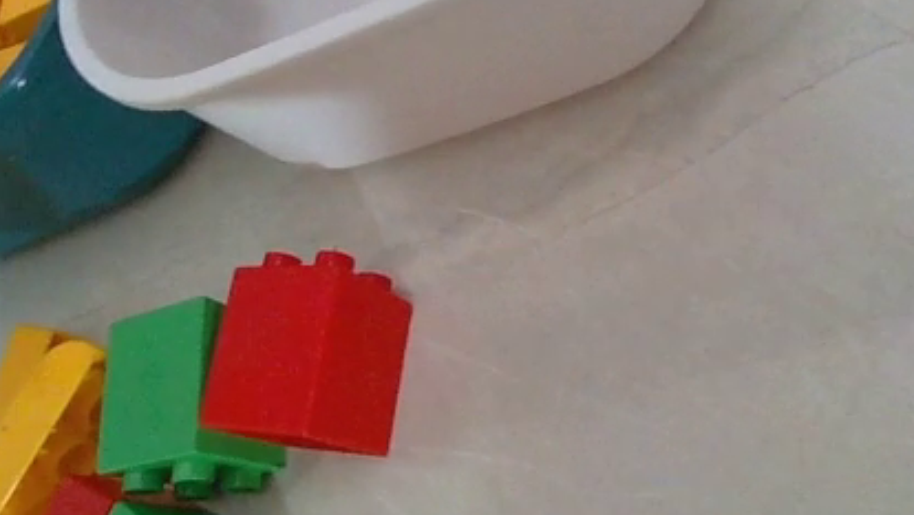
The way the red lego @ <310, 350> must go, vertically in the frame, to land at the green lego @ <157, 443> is down.
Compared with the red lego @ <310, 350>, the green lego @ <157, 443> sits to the left in the photo.
